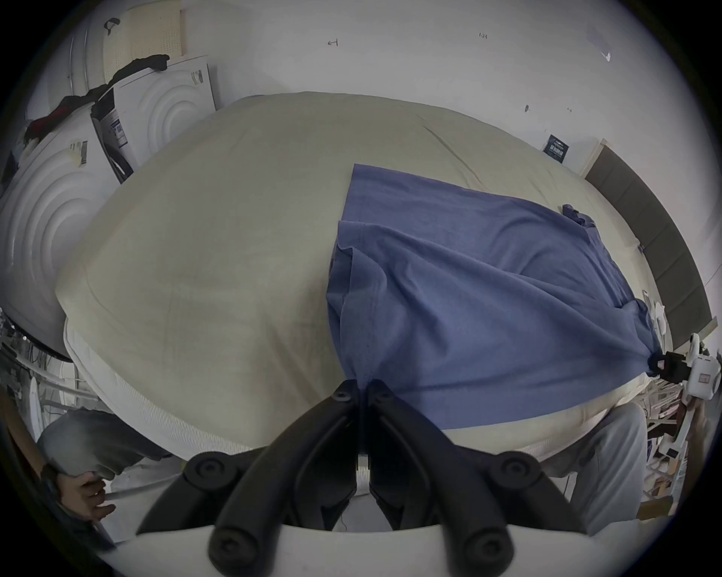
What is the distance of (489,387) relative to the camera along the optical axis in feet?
0.47

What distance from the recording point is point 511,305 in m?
0.17

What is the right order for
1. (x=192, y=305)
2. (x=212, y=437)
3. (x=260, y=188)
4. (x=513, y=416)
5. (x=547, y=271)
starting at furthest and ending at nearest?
(x=260, y=188) > (x=547, y=271) > (x=192, y=305) > (x=513, y=416) > (x=212, y=437)

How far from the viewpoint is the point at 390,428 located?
0.07 metres

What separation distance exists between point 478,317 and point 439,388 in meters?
0.07

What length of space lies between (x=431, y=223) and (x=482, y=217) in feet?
0.27

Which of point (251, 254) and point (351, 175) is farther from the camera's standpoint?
point (351, 175)

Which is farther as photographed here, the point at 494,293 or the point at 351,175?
the point at 351,175

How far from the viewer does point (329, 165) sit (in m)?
0.28

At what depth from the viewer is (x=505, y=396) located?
14.0 centimetres

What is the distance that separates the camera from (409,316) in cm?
16.2

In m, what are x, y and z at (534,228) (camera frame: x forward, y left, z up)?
(0.242, -0.258, 0.091)

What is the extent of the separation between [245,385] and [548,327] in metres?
0.28

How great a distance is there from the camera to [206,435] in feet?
0.36

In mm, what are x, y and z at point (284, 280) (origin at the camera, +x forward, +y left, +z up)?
(179, 67, 8)

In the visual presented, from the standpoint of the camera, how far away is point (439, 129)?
436 millimetres

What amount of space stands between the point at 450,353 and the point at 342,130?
0.44m

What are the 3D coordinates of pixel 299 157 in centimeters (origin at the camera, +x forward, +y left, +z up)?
(28.9, 9.9, 21.0)

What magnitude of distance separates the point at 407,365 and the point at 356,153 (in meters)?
0.32

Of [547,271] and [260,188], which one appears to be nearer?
[547,271]

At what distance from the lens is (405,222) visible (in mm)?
225

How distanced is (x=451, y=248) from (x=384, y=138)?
0.970ft

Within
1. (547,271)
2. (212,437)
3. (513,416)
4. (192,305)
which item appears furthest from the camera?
(547,271)
